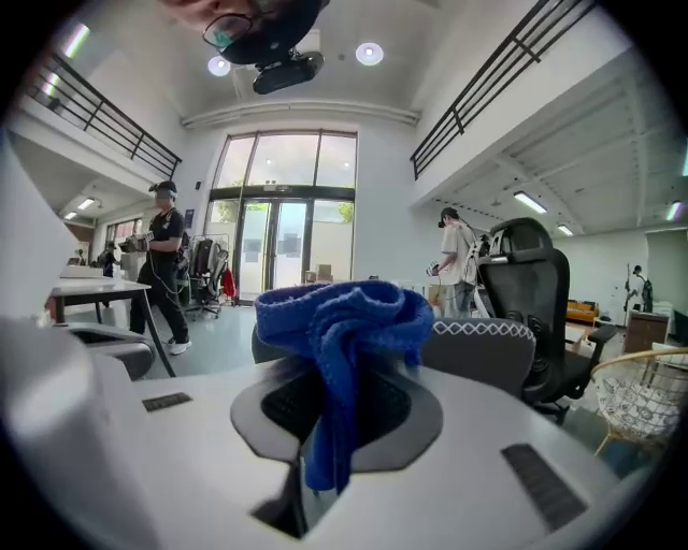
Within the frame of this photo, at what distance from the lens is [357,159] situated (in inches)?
123.91

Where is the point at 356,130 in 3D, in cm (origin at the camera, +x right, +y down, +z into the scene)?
(28.3, -354.9, 327.3)

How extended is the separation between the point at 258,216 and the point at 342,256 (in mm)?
2098

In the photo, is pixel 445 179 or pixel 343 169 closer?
pixel 445 179

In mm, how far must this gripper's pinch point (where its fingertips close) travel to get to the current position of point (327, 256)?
3348

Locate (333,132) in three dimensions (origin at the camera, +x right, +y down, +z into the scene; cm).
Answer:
(-28.1, -352.8, 332.7)

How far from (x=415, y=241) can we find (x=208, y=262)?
14.026 ft

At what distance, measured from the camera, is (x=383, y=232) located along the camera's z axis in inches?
126.99

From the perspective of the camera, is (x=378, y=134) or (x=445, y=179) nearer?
(x=445, y=179)

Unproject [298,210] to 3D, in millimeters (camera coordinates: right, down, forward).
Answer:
(-1021, -1380, 3353)

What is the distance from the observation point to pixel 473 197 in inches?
106.65

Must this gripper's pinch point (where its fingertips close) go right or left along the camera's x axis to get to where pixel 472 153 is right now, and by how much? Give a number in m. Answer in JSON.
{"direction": "right", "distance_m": 1.635}

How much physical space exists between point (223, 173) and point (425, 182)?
4.661 m

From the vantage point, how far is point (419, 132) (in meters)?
2.903

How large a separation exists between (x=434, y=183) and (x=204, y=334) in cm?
416.8

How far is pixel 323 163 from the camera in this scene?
334.4 centimetres

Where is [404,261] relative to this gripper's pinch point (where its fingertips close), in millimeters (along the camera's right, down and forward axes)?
(1255, -291, 3167)

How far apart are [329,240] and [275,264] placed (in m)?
1.280

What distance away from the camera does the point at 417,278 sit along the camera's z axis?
10.853 ft

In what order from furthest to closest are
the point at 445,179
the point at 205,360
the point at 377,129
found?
the point at 377,129 > the point at 445,179 > the point at 205,360

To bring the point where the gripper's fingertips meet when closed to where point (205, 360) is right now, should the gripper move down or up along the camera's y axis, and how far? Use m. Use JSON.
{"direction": "down", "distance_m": 0.808}

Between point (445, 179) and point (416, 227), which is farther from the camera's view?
point (416, 227)

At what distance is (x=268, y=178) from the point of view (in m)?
3.257

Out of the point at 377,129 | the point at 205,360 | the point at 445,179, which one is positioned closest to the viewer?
the point at 205,360

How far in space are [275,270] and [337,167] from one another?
8.948 ft

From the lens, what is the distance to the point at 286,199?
3319mm

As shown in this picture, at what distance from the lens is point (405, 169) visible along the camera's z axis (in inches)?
126.35
